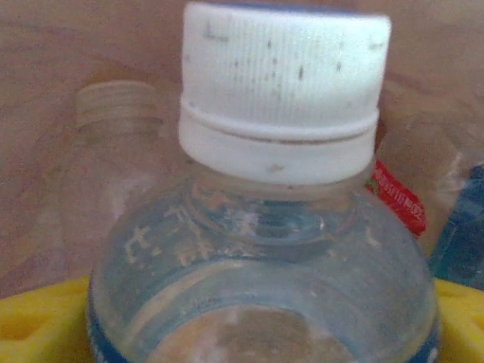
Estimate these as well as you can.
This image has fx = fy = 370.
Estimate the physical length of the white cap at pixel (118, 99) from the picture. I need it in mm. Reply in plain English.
Best guess, 36 millimeters.

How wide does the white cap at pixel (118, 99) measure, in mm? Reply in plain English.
I'd put it at 18 millimeters.

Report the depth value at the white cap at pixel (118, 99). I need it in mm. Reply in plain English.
Roughly 170 millimeters from the viewpoint.

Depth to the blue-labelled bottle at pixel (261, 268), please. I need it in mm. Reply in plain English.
Estimated at 65 millimeters.

